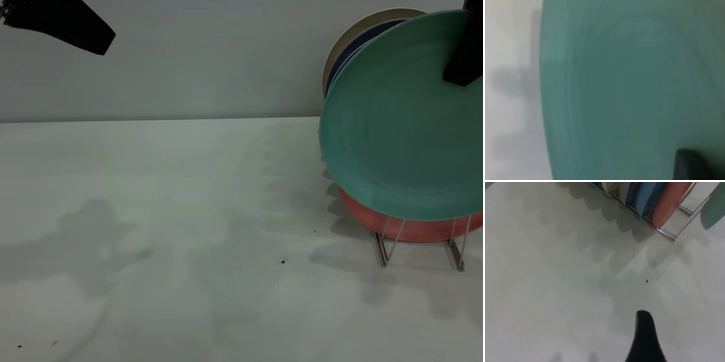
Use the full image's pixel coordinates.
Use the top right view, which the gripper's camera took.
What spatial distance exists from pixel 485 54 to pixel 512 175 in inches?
5.21

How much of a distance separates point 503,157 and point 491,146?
1.7 cm

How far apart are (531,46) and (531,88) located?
46 millimetres

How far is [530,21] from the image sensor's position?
0.317 m

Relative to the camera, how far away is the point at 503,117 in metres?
0.311

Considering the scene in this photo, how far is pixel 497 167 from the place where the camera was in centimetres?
31.1

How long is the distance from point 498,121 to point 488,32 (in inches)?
3.67

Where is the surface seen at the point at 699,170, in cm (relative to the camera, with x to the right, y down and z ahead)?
(3.3, 2.9, 10.5)

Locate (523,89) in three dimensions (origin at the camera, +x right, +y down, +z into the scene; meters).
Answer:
(-0.088, -0.001, 0.317)

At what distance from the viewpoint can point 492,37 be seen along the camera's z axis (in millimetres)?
303

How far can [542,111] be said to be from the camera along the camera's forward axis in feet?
1.061

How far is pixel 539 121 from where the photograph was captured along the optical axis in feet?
1.068

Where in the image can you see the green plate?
(633,101)

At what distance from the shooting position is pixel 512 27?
0.310 metres

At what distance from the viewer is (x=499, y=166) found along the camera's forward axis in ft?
1.022
